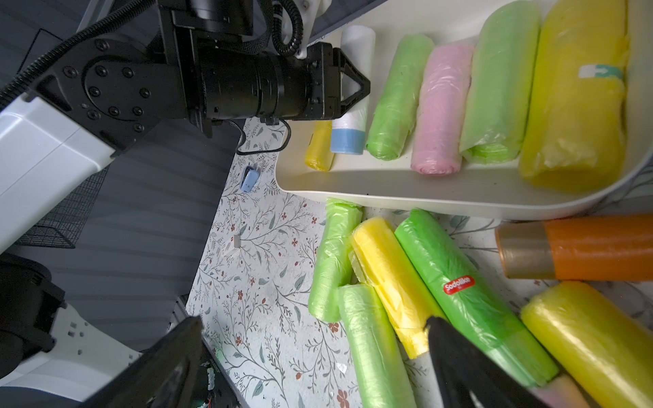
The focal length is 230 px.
### How much is the distance from pixel x=248, y=226 to the orange roll at pixel x=583, y=247, in mm?
505 millimeters

### Between pixel x=249, y=160 and pixel x=313, y=223, which is nearer the lens?
Pixel x=313, y=223

### Looking at this photo, what's the depth of the orange roll at pixel x=583, y=247, in mm?
156 millimeters

### What depth does the camera see pixel x=269, y=323 at, in mm?
398 millimeters

### Which is closer: pixel x=275, y=390, pixel x=248, y=226?
Pixel x=275, y=390

### How far off is pixel x=562, y=217 from whoever took this picture, in mm?
175 millimeters

